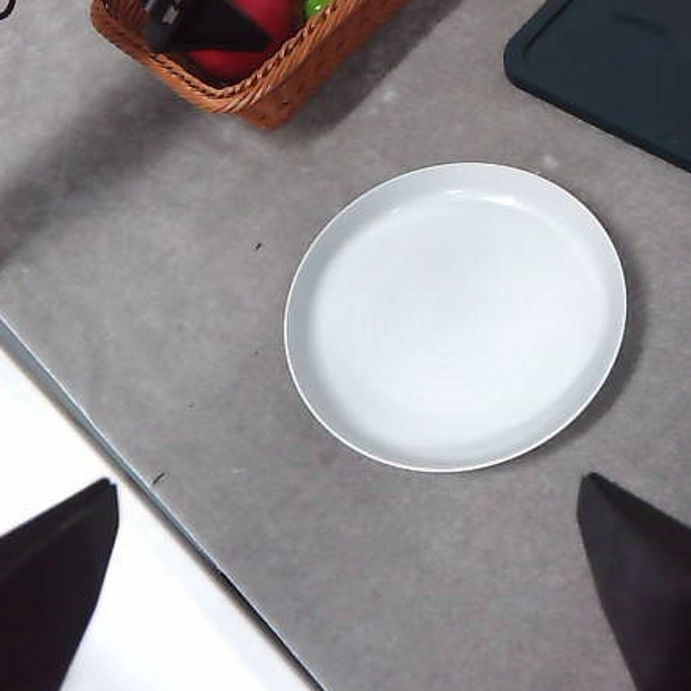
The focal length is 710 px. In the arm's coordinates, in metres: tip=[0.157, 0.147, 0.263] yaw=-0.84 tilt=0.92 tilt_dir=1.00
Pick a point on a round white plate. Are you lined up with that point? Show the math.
Round white plate: at (453, 322)
Spot straight below the gripper: (519, 642)
Error right in the image ≈ -0.017 m
Error up in the image ≈ 0.162 m
Image right, in the arm's axes = (cos(yaw), sin(yaw)) = (cos(-0.84), sin(-0.84)) = (0.667, -0.745)
Image up, in the arm's axes = (-sin(yaw), cos(yaw)) = (0.745, 0.667)
Move = error right × image right + error up × image up = -0.017 × (0.667, -0.745) + 0.162 × (0.745, 0.667) = (0.109, 0.121) m
Target = tip + move = (0.157, 0.147) + (0.109, 0.121) = (0.266, 0.268) m
Length of the move = √(0.109² + 0.121²) = 0.163 m
Lined up (within 0.02 m)? 0.163 ≥ 0.02, so no
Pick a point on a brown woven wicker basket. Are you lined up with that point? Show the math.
Brown woven wicker basket: at (270, 93)
Spot straight below the gripper: (519, 642)
Error right in the image ≈ -0.113 m
Error up in the image ≈ 0.311 m
Image right, in the arm's axes = (cos(yaw), sin(yaw)) = (cos(-0.84), sin(-0.84)) = (0.667, -0.745)
Image up, in the arm's axes = (-sin(yaw), cos(yaw)) = (0.745, 0.667)
Move = error right × image right + error up × image up = -0.113 × (0.667, -0.745) + 0.311 × (0.745, 0.667) = (0.156, 0.292) m
Target = tip + move = (0.157, 0.147) + (0.156, 0.292) = (0.313, 0.439) m
Length of the move = √(0.156² + 0.292²) = 0.331 m
Lined up (within 0.02 m)? 0.331 ≥ 0.02, so no
